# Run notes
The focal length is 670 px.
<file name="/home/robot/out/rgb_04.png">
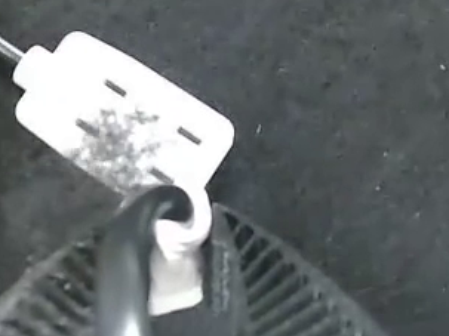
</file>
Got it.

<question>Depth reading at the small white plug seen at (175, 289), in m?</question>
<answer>0.133 metres</answer>
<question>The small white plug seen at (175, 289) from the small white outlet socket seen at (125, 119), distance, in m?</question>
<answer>0.050 metres</answer>
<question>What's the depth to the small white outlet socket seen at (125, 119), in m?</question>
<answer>0.165 metres</answer>
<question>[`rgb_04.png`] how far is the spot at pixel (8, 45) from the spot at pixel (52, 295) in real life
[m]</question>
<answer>0.100 metres</answer>
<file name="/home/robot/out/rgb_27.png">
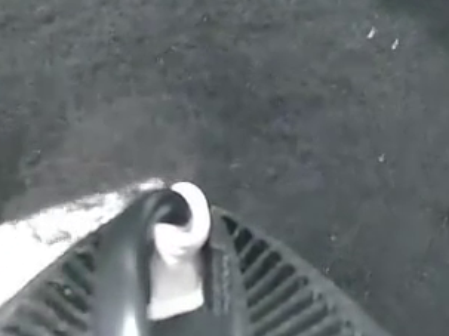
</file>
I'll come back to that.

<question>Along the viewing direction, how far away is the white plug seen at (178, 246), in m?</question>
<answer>0.129 metres</answer>
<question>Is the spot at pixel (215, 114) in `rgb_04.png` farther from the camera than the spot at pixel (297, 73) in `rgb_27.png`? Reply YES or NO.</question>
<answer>NO</answer>
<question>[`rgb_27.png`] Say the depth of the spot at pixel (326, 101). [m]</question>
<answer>0.212 metres</answer>
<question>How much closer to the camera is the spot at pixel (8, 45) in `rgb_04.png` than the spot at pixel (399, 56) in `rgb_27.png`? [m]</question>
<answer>0.036 metres</answer>
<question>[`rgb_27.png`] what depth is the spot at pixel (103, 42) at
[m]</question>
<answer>0.210 metres</answer>
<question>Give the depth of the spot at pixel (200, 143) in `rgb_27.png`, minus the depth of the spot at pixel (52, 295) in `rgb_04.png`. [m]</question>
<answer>0.103 metres</answer>
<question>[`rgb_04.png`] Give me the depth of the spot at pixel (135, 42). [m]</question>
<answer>0.185 metres</answer>
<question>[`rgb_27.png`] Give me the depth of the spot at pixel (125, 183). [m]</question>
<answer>0.201 metres</answer>
